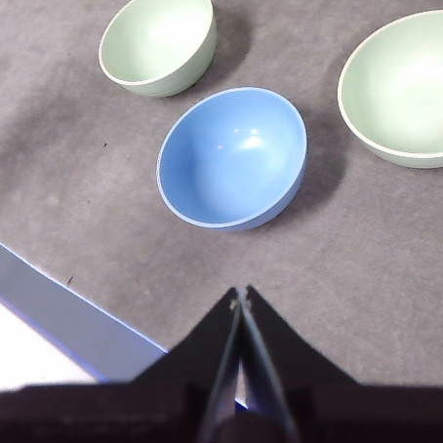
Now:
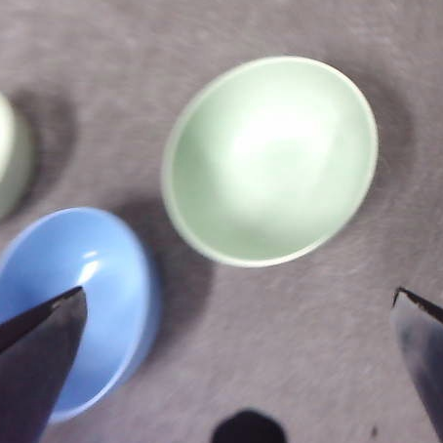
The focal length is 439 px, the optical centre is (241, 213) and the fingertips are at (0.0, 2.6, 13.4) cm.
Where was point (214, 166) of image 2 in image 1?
[372, 90]
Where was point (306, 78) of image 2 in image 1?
out of view
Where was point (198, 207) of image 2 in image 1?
[356, 113]
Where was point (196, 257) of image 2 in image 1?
[334, 159]
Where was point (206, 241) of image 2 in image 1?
[361, 135]
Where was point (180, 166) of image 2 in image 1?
[348, 79]
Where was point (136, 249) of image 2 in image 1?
[302, 128]
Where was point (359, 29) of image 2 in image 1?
out of view
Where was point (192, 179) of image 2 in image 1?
[355, 92]
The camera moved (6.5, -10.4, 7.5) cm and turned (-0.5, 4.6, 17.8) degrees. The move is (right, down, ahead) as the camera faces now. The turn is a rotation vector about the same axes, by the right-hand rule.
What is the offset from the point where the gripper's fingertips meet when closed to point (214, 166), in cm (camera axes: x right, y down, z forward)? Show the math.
Same point in image 1: (372, 90)
Lens distortion: small
With the camera's turn undone = (372, 90) rotated by (0.5, -4.6, -17.8) degrees = (292, 60)
Parallax in y = 60 - 166 = -106 px
Pixels from centre = 60 - 213 = -153 px
Depth = (focal length * move down - pixels from centre * move ahead) / parallax = (439 * (-10.4) - (-153) * 7.5) / (-106) = (-4565.6 - (-1147.5)) / (-106) = -3418.1 / (-106) = 32.2 cm
Right of the camera = (x - centre x) * depth / focal length = (214 - 241) * 32.2 / 439 = -2.0 cm
Down from the camera = (y - centre y) * depth / focal length = (166 - 213) * 32.2 / 439 = -3.4 cm
From the fingertips = (right, down, depth) - fingertips = (-2.0, -3.4, 32.2) - (0.0, 2.6, 13.4) = (-2.0, -6.0, 18.8) cm
Between the fingers? no
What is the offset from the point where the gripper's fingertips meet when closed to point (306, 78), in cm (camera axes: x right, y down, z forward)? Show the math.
Same point in image 1: out of view, so can't triangulate
Depth ~ 28.3 cm
Right of the camera = (x - centre x) * depth / focal length = (306 - 241) * 28.3 / 439 = 4.2 cm
Down from the camera = (y - centre y) * depth / focal length = (78 - 213) * 28.3 / 439 = -8.7 cm
From the fingertips = (right, down, depth) - fingertips = (4.2, -8.7, 28.3) - (0.0, 2.6, 13.4) = (4.2, -11.3, 14.9) cm
Between the fingers? no
